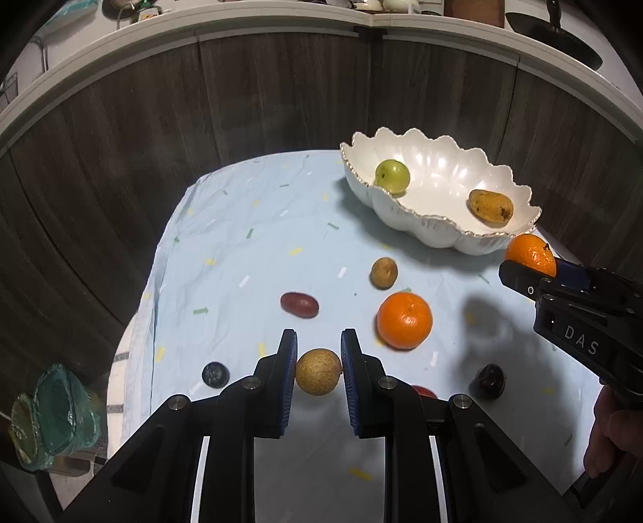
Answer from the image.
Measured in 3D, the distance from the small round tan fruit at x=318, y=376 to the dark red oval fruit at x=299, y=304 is 10.3 cm.
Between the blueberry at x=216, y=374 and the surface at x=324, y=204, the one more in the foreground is the blueberry at x=216, y=374.
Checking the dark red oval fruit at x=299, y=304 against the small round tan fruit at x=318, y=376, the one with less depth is the small round tan fruit.
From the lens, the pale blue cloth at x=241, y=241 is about 27.1 cm away.
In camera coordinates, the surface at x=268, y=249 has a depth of 26.3 cm.
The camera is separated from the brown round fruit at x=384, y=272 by 21.8 cm.
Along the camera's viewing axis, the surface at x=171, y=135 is 34.0 cm out.
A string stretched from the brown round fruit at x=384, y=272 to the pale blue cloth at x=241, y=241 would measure 16.1 cm.
